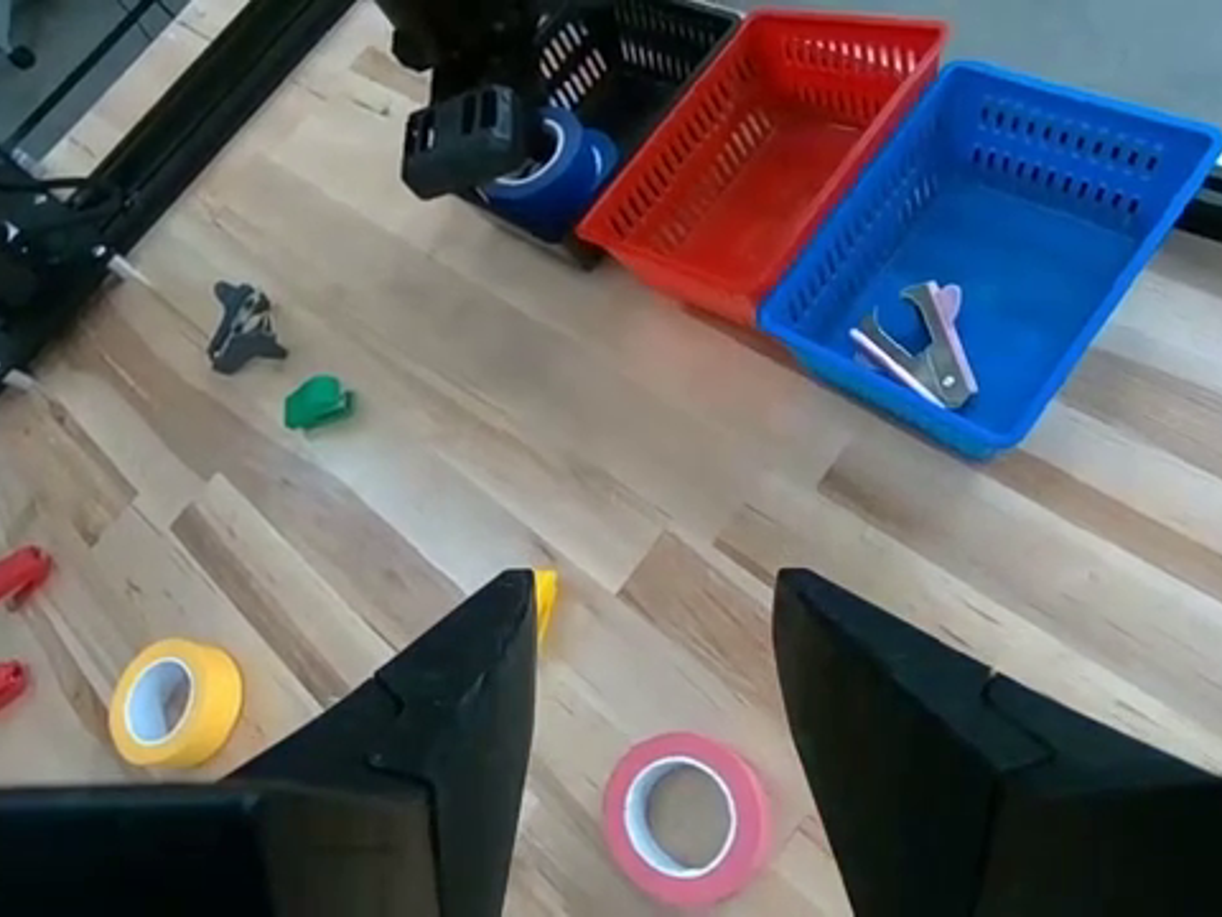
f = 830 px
If this image were mirrored top-to-bottom, would the pink tape roll at (711, 755) then be to the left or right of the yellow tape roll at (179, 691)?
[A] right
[B] left
A

For the yellow tape roll at (179, 691) to have a larger x coordinate than the pink tape roll at (711, 755), which way must the x-axis increase across the image: right or left?
[A] left
[B] right
A

